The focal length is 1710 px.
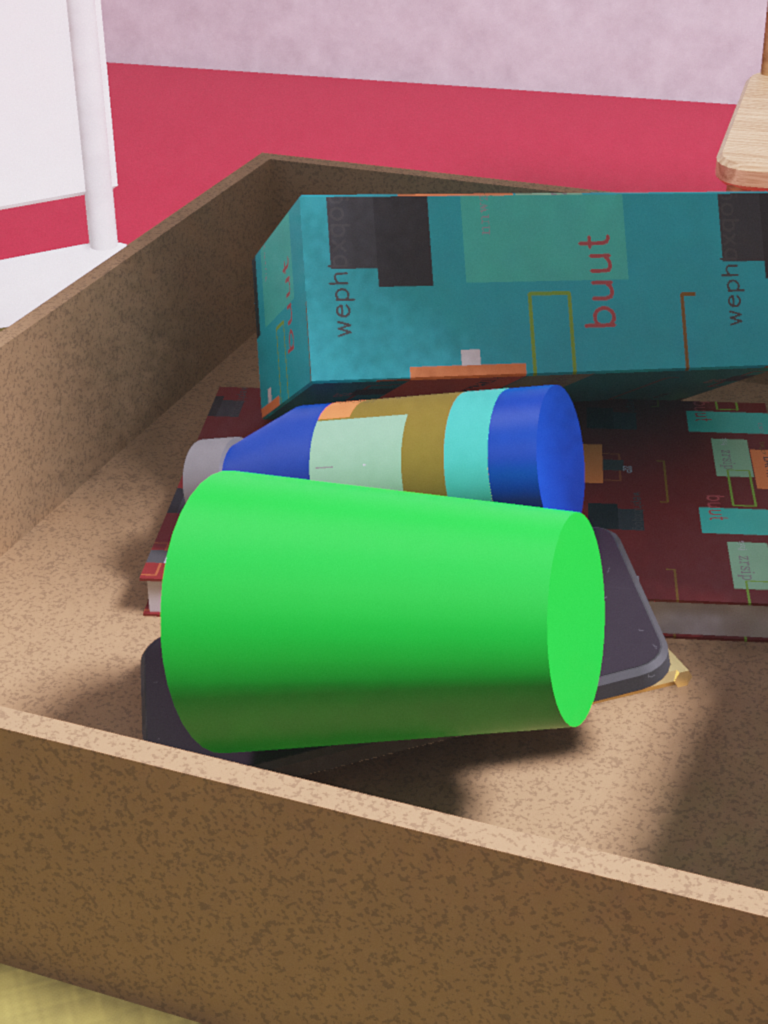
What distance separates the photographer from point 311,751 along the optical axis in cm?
46.4

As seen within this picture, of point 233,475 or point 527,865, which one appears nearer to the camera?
point 527,865

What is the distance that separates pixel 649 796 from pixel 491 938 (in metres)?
0.126

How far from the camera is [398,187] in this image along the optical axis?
722 millimetres

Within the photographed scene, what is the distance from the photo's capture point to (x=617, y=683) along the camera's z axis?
0.464 meters

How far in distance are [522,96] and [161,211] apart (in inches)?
40.79

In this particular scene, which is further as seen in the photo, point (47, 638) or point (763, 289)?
point (763, 289)

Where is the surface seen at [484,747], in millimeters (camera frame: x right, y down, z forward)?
(29, 68, 492)

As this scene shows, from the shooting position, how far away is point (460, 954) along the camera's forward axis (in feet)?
1.190

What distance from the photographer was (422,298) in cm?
56.4

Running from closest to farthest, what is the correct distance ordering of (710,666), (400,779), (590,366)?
(400,779) → (710,666) → (590,366)

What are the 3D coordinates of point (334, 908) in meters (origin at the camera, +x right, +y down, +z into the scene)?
(-0.011, 0.086, 0.370)

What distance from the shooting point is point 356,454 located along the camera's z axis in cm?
51.3

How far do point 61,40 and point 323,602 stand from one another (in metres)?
1.335

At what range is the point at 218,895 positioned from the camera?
1.254 ft

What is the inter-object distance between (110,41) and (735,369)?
12.335 ft

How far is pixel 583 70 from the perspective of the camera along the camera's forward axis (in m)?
3.820
